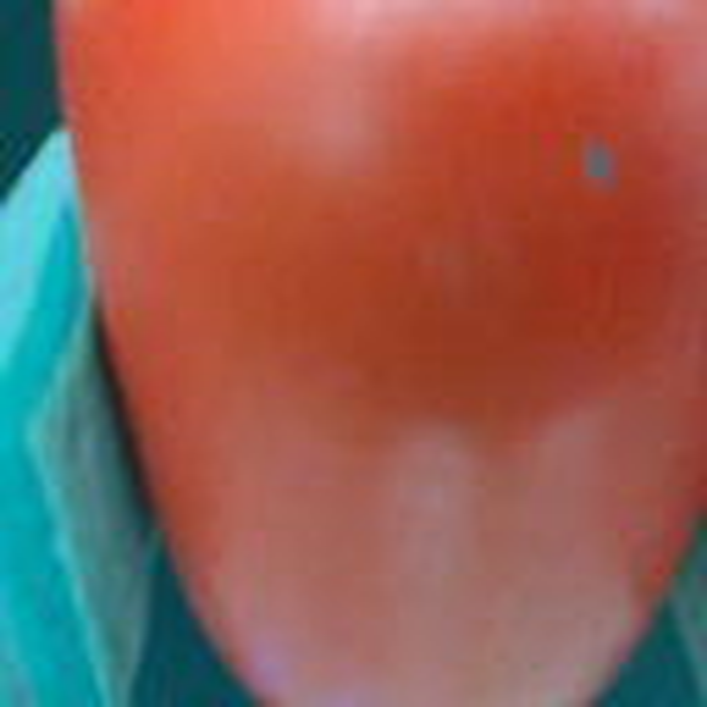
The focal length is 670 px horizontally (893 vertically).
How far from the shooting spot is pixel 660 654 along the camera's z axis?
0.19 meters
